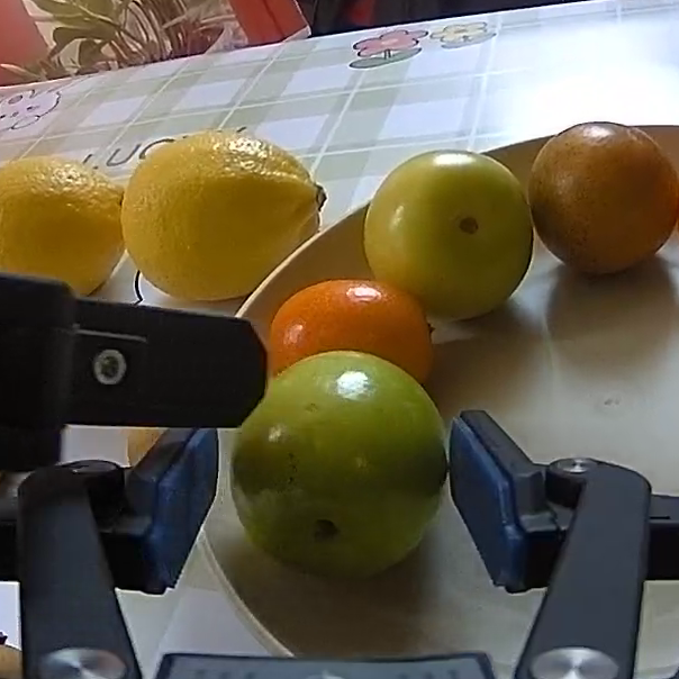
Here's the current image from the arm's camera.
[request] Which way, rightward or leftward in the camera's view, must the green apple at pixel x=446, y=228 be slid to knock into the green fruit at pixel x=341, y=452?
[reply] leftward
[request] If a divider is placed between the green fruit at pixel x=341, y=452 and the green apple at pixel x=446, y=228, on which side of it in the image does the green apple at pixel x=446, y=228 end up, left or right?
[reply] right
